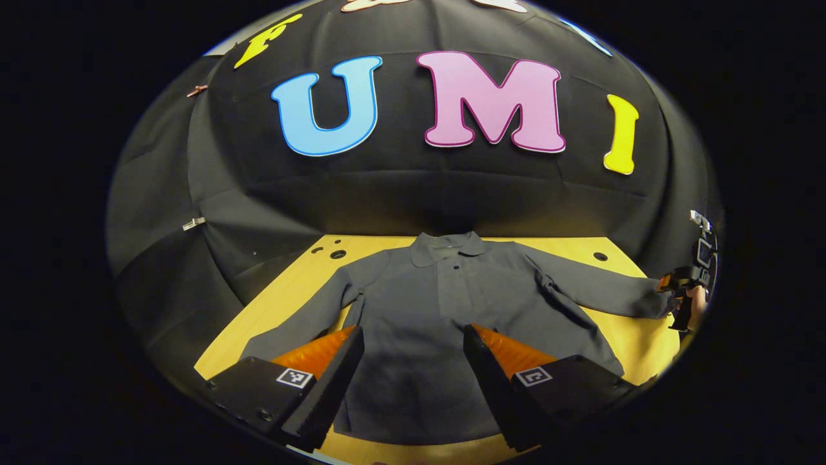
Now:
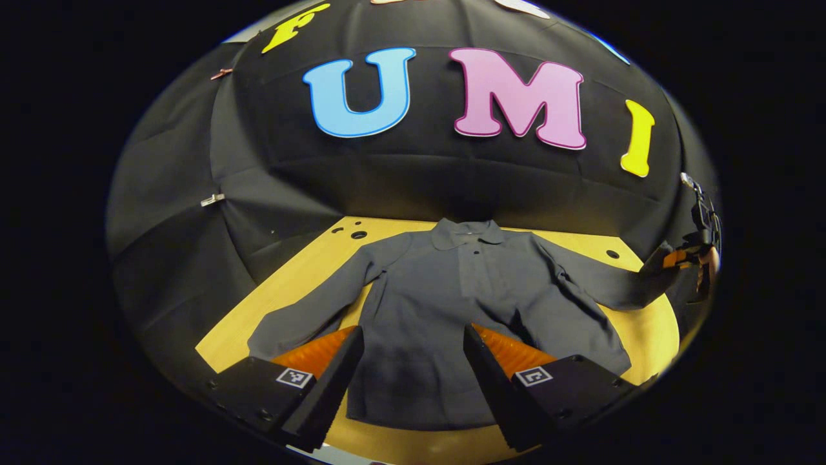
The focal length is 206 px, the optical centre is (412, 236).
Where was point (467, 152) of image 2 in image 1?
[440, 163]
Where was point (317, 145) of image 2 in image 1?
[290, 165]
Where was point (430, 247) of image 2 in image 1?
[408, 264]
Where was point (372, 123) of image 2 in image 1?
[340, 139]
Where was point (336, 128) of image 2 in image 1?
[306, 147]
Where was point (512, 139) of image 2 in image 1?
[486, 147]
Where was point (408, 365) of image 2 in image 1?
[392, 384]
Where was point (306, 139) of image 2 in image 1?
[278, 159]
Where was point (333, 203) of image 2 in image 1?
[311, 222]
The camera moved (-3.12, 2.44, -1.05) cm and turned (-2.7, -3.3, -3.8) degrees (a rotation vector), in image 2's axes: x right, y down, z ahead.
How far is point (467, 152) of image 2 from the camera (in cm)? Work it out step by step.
Match in image 1: (440, 163)
Lens distortion: too large to triangulate
Depth ≈ 47.1 cm
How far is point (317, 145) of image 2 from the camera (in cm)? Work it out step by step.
Match in image 1: (290, 165)
Lens distortion: too large to triangulate
Depth ≈ 54.6 cm
